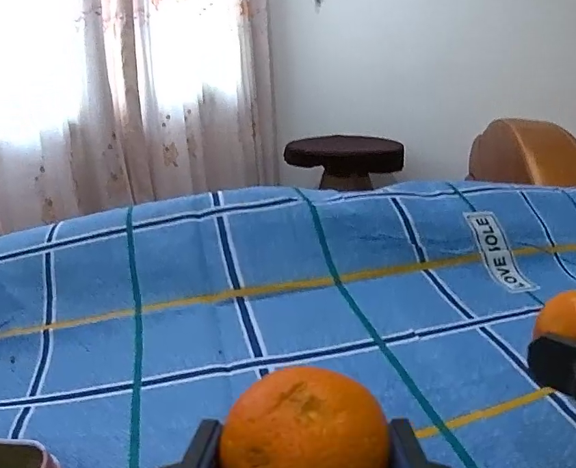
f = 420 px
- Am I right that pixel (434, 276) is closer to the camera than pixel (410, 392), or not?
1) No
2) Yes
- 1
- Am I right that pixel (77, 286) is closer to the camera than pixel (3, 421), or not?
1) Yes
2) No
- 2
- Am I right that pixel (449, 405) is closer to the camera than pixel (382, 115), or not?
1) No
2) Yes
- 2
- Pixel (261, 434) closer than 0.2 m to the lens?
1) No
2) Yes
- 2
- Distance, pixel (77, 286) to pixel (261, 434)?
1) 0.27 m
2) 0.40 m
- 1
